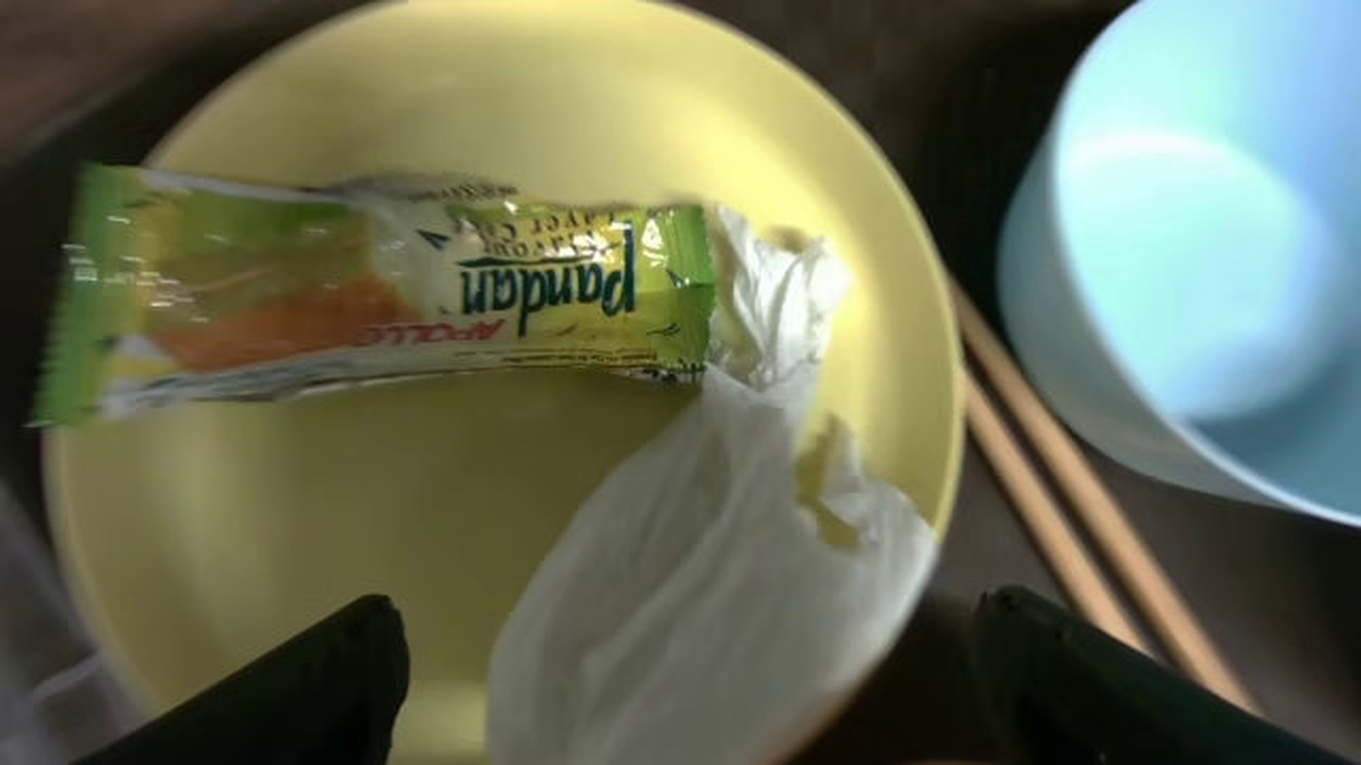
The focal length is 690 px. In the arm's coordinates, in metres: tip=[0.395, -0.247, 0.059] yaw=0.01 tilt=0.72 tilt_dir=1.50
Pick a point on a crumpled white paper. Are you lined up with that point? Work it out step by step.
Crumpled white paper: pixel (724, 534)
Spot straight below the gripper: (668, 615)
Offset right in the picture ≈ 0.010 m
Offset up in the picture ≈ 0.015 m
Picture right, in the arm's axes = (cos(yaw), sin(yaw)) = (cos(0.01), sin(0.01)) = (1.000, 0.010)
Picture up, in the arm's axes = (-sin(yaw), cos(yaw)) = (-0.010, 1.000)
Move = offset right * picture right + offset up * picture up = 0.010 * (1.000, 0.010) + 0.015 * (-0.010, 1.000) = (0.010, 0.015) m
New position = tip + move = (0.395, -0.247) + (0.010, 0.015) = (0.405, -0.232) m
Distance to move = sqrt(0.010^2 + 0.015^2) = 0.018 m
Lined up (within 0.02 m)? 0.018 < 0.02, so yes
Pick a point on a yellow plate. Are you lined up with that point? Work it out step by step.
Yellow plate: pixel (492, 468)
Spot straight below the gripper: (668, 615)
Offset right in the picture ≈ -0.039 m
Offset up in the picture ≈ 0.030 m
Picture right, in the arm's axes = (cos(yaw), sin(yaw)) = (cos(0.01), sin(0.01)) = (1.000, 0.010)
Picture up, in the arm's axes = (-sin(yaw), cos(yaw)) = (-0.010, 1.000)
Move = offset right * picture right + offset up * picture up = -0.039 * (1.000, 0.010) + 0.030 * (-0.010, 1.000) = (-0.039, 0.030) m
New position = tip + move = (0.395, -0.247) + (-0.039, 0.030) = (0.356, -0.217) m
Distance to move = sqrt((-0.039)^2 + 0.030^2) = 0.049 m
Lined up (within 0.02 m)? 0.049 >= 0.02, so no
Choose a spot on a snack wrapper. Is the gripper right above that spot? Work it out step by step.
Snack wrapper: pixel (385, 309)
Spot straight below the gripper: (668, 615)
Offset right in the picture ≈ -0.062 m
Offset up in the picture ≈ 0.064 m
Picture right, in the arm's axes = (cos(yaw), sin(yaw)) = (cos(0.01), sin(0.01)) = (1.000, 0.010)
Picture up, in the arm's axes = (-sin(yaw), cos(yaw)) = (-0.010, 1.000)
Move = offset right * picture right + offset up * picture up = -0.062 * (1.000, 0.010) + 0.064 * (-0.010, 1.000) = (-0.063, 0.063) m
New position = tip + move = (0.395, -0.247) + (-0.063, 0.063) = (0.332, -0.184) m
Distance to move = sqrt((-0.063)^2 + 0.063^2) = 0.089 m
Lined up (within 0.02 m)? 0.089 >= 0.02, so no
